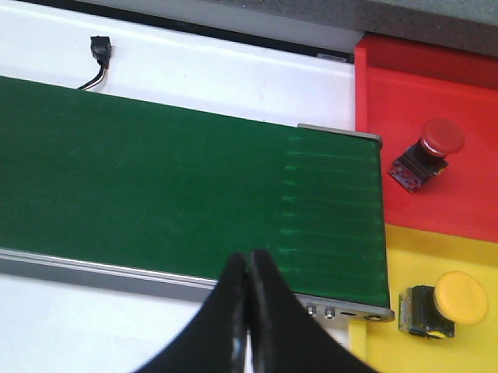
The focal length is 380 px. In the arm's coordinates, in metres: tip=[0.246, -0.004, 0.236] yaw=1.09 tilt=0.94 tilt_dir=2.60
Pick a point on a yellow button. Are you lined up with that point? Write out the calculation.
Yellow button: pixel (461, 298)
Spot straight below the gripper: (235, 361)
Gap right in the picture ≈ 0.159 m
Gap up in the picture ≈ 0.040 m
Picture right, in the arm's axes = (cos(yaw), sin(yaw)) = (cos(1.09), sin(1.09)) = (0.462, 0.887)
Picture up, in the arm's axes = (-sin(yaw), cos(yaw)) = (-0.887, 0.462)
Move = gap right × picture right + gap up × picture up = 0.159 × (0.462, 0.887) + 0.040 × (-0.887, 0.462) = (0.038, 0.160) m
Target = tip + move = (0.246, -0.004) + (0.038, 0.160) = (0.284, 0.156) m
Distance to move = √(0.038² + 0.160²) = 0.164 m
Lined up (within 0.02 m)? 0.164 ≥ 0.02, so no
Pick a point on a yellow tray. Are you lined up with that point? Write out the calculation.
Yellow tray: pixel (421, 256)
Spot straight below the gripper: (235, 361)
Gap right in the picture ≈ 0.179 m
Gap up in the picture ≈ 0.100 m
Picture right, in the arm's axes = (cos(yaw), sin(yaw)) = (cos(1.09), sin(1.09)) = (0.462, 0.887)
Picture up, in the arm's axes = (-sin(yaw), cos(yaw)) = (-0.887, 0.462)
Move = gap right × picture right + gap up × picture up = 0.179 × (0.462, 0.887) + 0.100 × (-0.887, 0.462) = (-0.006, 0.205) m
Target = tip + move = (0.246, -0.004) + (-0.006, 0.205) = (0.240, 0.201) m
Distance to move = √((-0.006)² + 0.205²) = 0.205 m
Lined up (within 0.02 m)? 0.205 ≥ 0.02, so no
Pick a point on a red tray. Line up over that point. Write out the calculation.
Red tray: pixel (410, 83)
Spot straight below the gripper: (235, 361)
Gap right in the picture ≈ 0.220 m
Gap up in the picture ≈ 0.327 m
Picture right, in the arm's axes = (cos(yaw), sin(yaw)) = (cos(1.09), sin(1.09)) = (0.462, 0.887)
Picture up, in the arm's axes = (-sin(yaw), cos(yaw)) = (-0.887, 0.462)
Move = gap right × picture right + gap up × picture up = 0.220 × (0.462, 0.887) + 0.327 × (-0.887, 0.462) = (-0.188, 0.346) m
Target = tip + move = (0.246, -0.004) + (-0.188, 0.346) = (0.058, 0.342) m
Distance to move = √((-0.188)² + 0.346²) = 0.394 m
Lined up already (within 0.02 m)? 0.394 ≥ 0.02, so no
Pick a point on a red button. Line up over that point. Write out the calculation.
Red button: pixel (441, 139)
Spot straight below the gripper: (235, 361)
Gap right in the picture ≈ 0.183 m
Gap up in the picture ≈ 0.180 m
Picture right, in the arm's axes = (cos(yaw), sin(yaw)) = (cos(1.09), sin(1.09)) = (0.462, 0.887)
Picture up, in the arm's axes = (-sin(yaw), cos(yaw)) = (-0.887, 0.462)
Move = gap right × picture right + gap up × picture up = 0.183 × (0.462, 0.887) + 0.180 × (-0.887, 0.462) = (-0.075, 0.245) m
Target = tip + move = (0.246, -0.004) + (-0.075, 0.245) = (0.171, 0.241) m
Distance to move = √((-0.075)² + 0.245²) = 0.256 m
Lined up already (within 0.02 m)? 0.256 ≥ 0.02, so no
